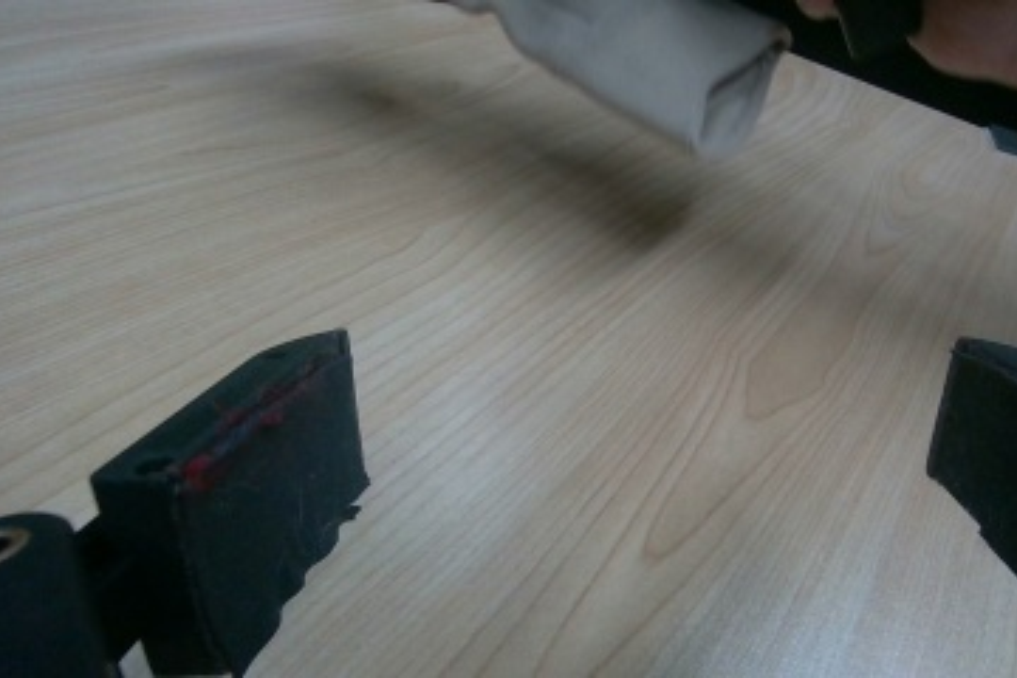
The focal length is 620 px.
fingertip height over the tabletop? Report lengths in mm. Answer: ~53 mm
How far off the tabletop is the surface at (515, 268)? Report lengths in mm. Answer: ~0 mm
